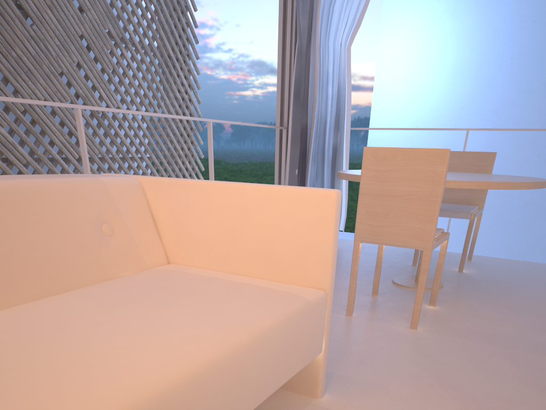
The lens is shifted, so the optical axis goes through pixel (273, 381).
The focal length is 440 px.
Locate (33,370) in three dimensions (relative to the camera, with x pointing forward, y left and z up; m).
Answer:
(0.40, 0.22, 0.01)

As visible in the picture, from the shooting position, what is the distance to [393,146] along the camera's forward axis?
740 centimetres

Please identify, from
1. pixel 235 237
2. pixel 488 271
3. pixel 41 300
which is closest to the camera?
pixel 41 300

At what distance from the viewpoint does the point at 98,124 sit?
124 inches

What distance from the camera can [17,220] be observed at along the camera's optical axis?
60 centimetres

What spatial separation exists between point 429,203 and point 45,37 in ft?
9.41

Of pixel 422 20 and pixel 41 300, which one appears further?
pixel 422 20

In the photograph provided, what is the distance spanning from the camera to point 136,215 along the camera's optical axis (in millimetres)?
774

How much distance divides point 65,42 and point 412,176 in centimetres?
289

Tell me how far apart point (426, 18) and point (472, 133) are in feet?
5.83

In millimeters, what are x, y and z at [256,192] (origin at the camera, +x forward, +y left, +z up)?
(691, 26, 298)

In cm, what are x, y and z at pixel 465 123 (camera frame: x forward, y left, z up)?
(678, -297, 398)

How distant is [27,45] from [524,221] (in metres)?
6.95

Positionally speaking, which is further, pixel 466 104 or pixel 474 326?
pixel 466 104

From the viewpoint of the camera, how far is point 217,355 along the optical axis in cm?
48

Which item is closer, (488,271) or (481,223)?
(488,271)

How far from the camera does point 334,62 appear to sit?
1.84m

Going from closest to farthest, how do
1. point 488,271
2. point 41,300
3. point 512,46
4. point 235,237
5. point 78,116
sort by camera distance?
point 41,300 < point 235,237 < point 78,116 < point 488,271 < point 512,46

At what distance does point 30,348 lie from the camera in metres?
0.44

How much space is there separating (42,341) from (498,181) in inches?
44.0

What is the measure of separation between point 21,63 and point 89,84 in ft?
6.42

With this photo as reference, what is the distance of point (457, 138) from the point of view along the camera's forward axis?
6901 mm

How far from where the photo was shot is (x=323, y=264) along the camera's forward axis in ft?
2.24
